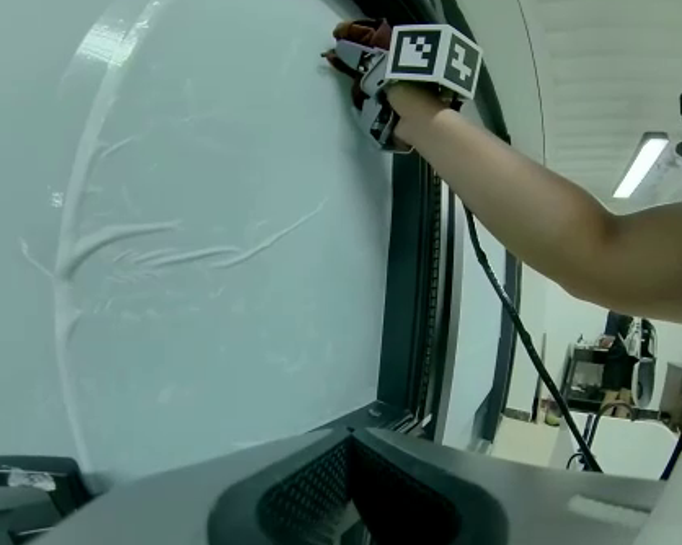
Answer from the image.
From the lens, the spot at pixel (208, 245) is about 20.2 centimetres away.
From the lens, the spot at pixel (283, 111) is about 26.1 centimetres away.
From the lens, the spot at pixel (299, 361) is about 26.8 centimetres away.
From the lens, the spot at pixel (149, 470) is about 13.6 centimetres away.
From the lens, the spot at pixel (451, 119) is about 24.7 centimetres away.
